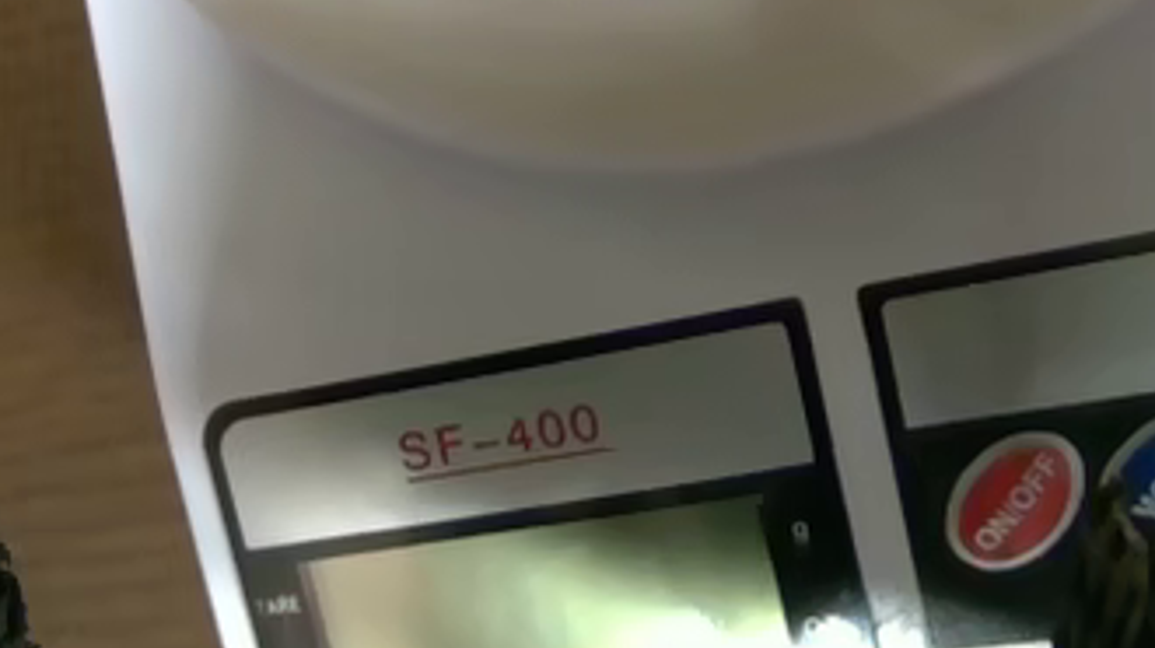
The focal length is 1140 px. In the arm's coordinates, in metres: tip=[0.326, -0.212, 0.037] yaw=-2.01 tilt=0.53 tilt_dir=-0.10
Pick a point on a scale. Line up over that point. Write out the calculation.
Scale: at (652, 439)
Spot straight below the gripper: (578, 513)
Offset right in the picture: about 0.007 m
Offset up in the picture: about 0.009 m
Picture right, in the arm's axes = (cos(yaw), sin(yaw)) = (cos(-2.01), sin(-2.01)) = (-0.425, -0.905)
Picture up, in the arm's axes = (-sin(yaw), cos(yaw)) = (0.905, -0.425)
Move = offset right * picture right + offset up * picture up = 0.007 * (-0.425, -0.905) + 0.009 * (0.905, -0.425) = (0.005, -0.010) m
Target = tip + move = (0.326, -0.212) + (0.005, -0.010) = (0.331, -0.222) m
Distance to move = sqrt(0.005^2 + (-0.010)^2) = 0.011 m
Lined up before moving (within 0.02 m)? 0.011 < 0.02, so yes
